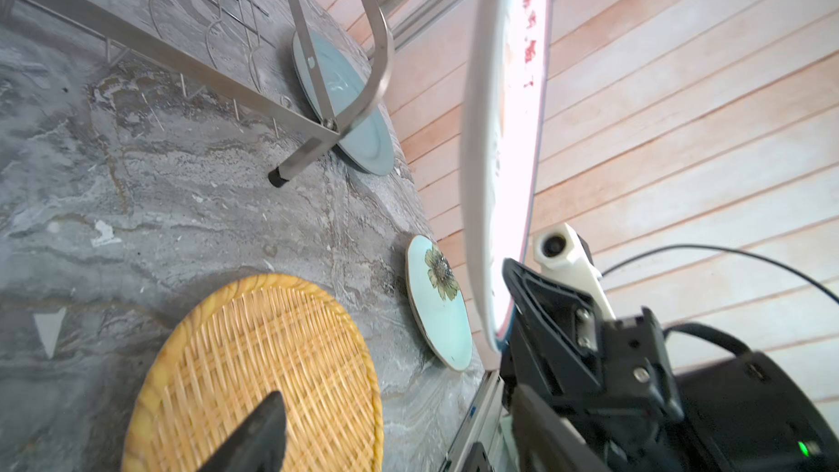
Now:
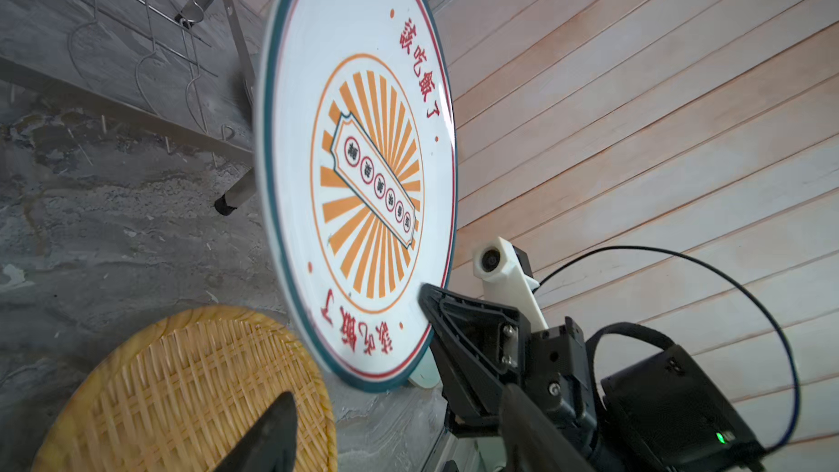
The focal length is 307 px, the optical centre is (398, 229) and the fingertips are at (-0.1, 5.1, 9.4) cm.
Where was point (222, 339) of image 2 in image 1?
[281, 306]
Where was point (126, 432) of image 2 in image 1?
[206, 385]
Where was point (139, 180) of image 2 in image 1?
[203, 147]
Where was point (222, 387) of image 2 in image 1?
[282, 352]
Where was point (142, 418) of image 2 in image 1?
[218, 374]
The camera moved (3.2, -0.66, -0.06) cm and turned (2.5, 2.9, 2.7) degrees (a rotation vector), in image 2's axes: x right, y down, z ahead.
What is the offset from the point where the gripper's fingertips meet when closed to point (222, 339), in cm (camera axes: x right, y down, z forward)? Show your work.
Same point in image 1: (281, 306)
Lens distortion: small
Without the rotation = (281, 306) rotated by (-2.5, -2.9, -2.7) degrees = (265, 328)
Parallax in x = 265 − 222 = 43 px
Pixels from centre = 265 − 398 = -133 px
Depth = (focal length × move right − pixels from centre × move ahead) ÷ parallax = (307 × 3.2 − (-133) × (-0.06)) ÷ 43 = (982.4 − 7.98) ÷ 43 = 974.42 ÷ 43 = 22.7 cm
Right of the camera ≈ -13.0 cm
Down from the camera ≈ 7.6 cm
Offset = (right, down, depth) − fingertips = (-13.0, 7.6, 22.7) − (-0.1, 5.1, 9.4) = (-12.9, 2.5, 13.3) cm
Would closing now pinch that exact spot? no
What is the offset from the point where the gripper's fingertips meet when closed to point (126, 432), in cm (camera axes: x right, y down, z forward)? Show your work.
Same point in image 1: (206, 385)
Lens distortion: small
Without the rotation = (206, 385) rotated by (-2.5, -2.9, -2.7) degrees = (187, 418)
Parallax in x = 187 − 126 = 61 px
Pixels from centre = 187 − 398 = -211 px
Depth = (focal length × move right − pixels from centre × move ahead) ÷ parallax = (307 × 3.2 − (-211) × (-0.06)) ÷ 61 = (982.4 − 12.66) ÷ 61 = 969.74 ÷ 61 = 15.9 cm
Right of the camera ≈ -14.2 cm
Down from the camera ≈ 9.8 cm
Offset = (right, down, depth) − fingertips = (-14.2, 9.8, 15.9) − (-0.1, 5.1, 9.4) = (-14.1, 4.7, 6.5) cm
Would closing now pinch that exact spot? no
